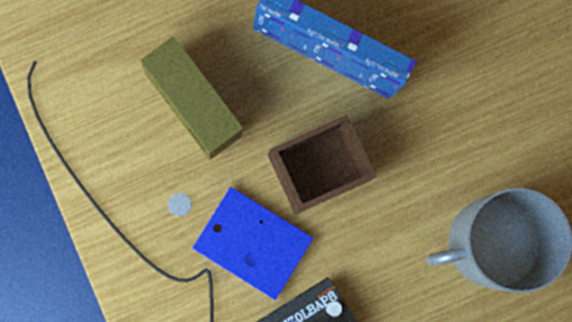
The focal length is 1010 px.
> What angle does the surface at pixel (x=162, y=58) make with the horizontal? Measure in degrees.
0
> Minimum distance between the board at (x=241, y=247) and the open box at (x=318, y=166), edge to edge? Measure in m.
0.010
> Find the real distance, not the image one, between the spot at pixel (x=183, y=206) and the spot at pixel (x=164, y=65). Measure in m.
0.140
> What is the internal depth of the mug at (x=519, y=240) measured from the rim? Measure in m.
0.079
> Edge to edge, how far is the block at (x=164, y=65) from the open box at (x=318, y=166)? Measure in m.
0.030
